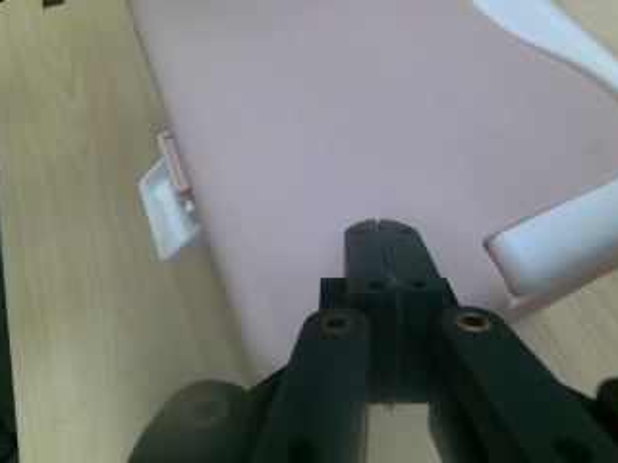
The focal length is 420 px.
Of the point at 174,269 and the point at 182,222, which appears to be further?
the point at 174,269

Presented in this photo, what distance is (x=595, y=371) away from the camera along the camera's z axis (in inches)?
9.04

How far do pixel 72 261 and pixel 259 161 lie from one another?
9.21 inches

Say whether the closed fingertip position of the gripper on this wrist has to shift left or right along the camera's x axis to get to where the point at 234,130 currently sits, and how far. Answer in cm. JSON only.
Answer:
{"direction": "left", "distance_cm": 4.2}

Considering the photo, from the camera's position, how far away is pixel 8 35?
0.428 meters

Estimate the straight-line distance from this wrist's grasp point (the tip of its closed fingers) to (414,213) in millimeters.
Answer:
15

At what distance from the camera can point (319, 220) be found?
0.371ft

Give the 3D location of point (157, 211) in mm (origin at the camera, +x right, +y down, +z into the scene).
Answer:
(-66, -9, 190)

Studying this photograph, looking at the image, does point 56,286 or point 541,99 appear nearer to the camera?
point 541,99

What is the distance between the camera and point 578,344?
0.776 feet

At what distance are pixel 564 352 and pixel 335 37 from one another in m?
0.217

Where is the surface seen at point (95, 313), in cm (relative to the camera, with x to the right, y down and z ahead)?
(-14.0, 5.4, 28.7)

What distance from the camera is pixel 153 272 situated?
0.967 feet

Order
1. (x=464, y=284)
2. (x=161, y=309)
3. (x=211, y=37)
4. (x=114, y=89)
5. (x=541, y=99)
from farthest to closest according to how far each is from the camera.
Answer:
(x=114, y=89) > (x=161, y=309) > (x=211, y=37) > (x=541, y=99) > (x=464, y=284)

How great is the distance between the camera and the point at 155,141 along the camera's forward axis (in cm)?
34.5

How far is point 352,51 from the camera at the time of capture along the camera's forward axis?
0.161m

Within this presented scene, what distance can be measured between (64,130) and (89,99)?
0.035m

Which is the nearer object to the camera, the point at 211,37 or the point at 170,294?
the point at 211,37

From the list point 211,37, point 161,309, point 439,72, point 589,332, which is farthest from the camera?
point 161,309

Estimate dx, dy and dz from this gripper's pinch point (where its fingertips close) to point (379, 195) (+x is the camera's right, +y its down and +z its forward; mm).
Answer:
(2, -16, 4)

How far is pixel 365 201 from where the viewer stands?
0.115m

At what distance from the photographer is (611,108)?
0.411ft

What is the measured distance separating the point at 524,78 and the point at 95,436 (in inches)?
11.21

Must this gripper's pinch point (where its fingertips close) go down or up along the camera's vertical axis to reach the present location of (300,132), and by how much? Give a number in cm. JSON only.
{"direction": "up", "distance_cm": 3.9}

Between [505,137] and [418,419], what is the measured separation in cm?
17.9

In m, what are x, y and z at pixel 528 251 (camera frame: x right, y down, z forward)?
(0.060, 0.006, 0.110)

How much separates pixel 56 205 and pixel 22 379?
0.125 metres
